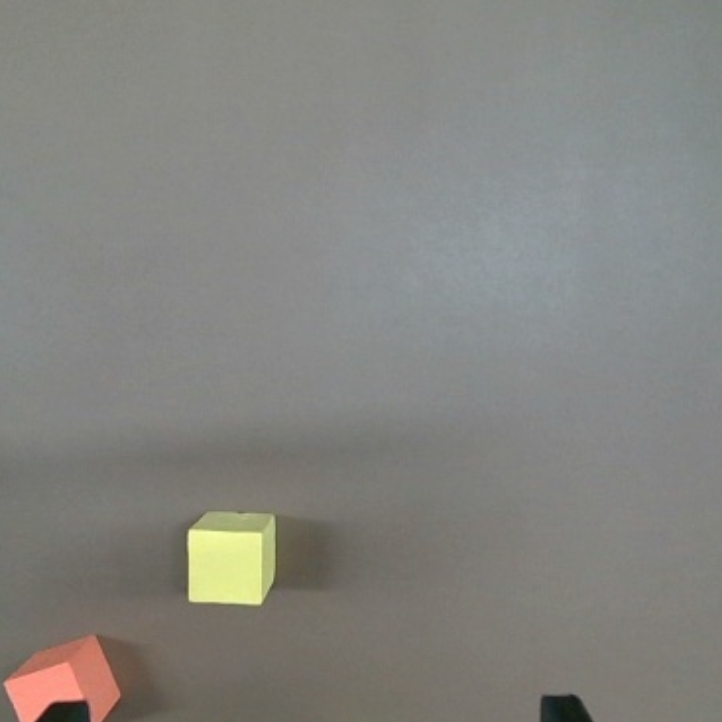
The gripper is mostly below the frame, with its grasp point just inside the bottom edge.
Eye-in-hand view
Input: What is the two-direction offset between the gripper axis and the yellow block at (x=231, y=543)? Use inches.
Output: left 3.6 inches, down 3.1 inches
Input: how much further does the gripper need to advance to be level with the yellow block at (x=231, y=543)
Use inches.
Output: 16.7 inches
